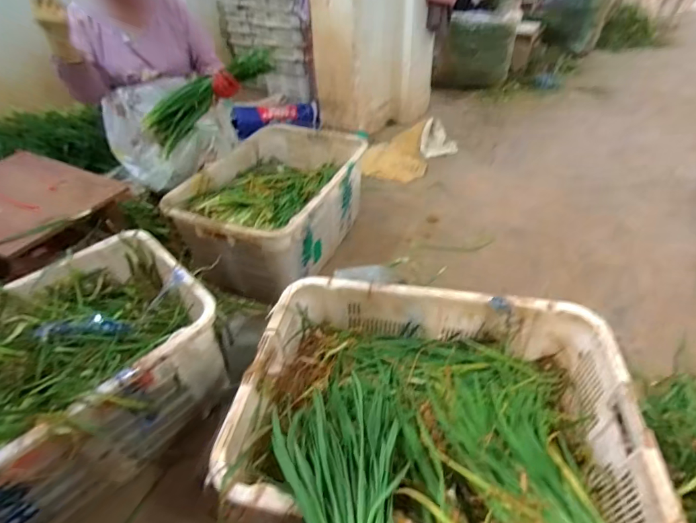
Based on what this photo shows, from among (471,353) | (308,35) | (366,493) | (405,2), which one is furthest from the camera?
(308,35)

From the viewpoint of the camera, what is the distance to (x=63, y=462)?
80.5cm

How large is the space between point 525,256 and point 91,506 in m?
1.509

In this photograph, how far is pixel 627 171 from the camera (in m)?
2.017

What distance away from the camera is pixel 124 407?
854mm

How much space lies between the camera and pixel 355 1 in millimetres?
1843

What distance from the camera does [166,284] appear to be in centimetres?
105.8

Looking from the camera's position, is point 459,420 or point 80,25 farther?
point 80,25

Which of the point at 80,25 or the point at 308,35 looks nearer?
the point at 80,25

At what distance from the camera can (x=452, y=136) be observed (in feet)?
7.586

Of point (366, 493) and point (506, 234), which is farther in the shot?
point (506, 234)

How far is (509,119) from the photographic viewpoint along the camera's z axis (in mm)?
2454

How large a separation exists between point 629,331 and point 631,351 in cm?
6.4

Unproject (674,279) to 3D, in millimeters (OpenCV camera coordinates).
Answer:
(1162, 62, 1400)

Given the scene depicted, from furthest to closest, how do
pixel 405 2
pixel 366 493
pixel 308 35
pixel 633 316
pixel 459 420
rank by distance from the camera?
pixel 308 35, pixel 405 2, pixel 633 316, pixel 459 420, pixel 366 493

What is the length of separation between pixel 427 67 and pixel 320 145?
1.224 metres

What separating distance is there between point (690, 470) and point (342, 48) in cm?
214.7

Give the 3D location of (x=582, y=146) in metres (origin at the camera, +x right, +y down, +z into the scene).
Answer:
(1.372, -0.674, 2.273)

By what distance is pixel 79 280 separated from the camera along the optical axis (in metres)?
1.146

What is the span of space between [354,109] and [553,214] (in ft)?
3.977

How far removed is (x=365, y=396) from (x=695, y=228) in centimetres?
160.0

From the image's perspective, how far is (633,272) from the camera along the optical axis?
55.90 inches

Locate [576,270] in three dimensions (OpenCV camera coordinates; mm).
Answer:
(829, 31, 1426)
